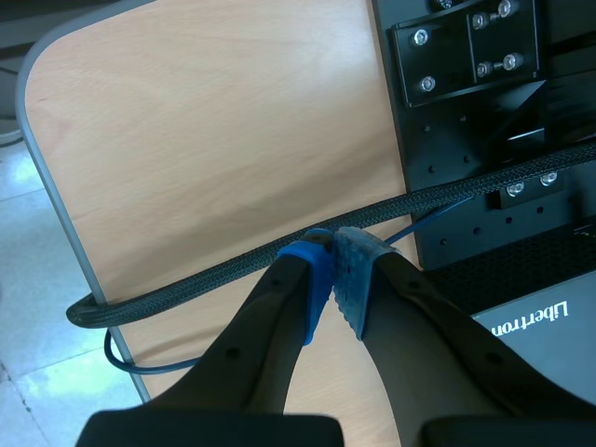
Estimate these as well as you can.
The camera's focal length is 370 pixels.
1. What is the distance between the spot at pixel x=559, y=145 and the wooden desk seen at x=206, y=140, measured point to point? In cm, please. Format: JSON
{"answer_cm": 24.4}
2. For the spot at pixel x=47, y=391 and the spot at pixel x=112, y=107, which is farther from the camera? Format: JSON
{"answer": "spot at pixel x=47, y=391"}
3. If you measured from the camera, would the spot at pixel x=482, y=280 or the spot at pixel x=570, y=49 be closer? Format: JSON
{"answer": "spot at pixel x=570, y=49"}
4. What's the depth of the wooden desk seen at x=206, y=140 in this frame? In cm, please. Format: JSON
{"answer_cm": 24.8}
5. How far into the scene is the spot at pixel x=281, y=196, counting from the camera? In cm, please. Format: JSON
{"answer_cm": 26.6}
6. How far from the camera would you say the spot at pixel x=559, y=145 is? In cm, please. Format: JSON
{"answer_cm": 25.3}
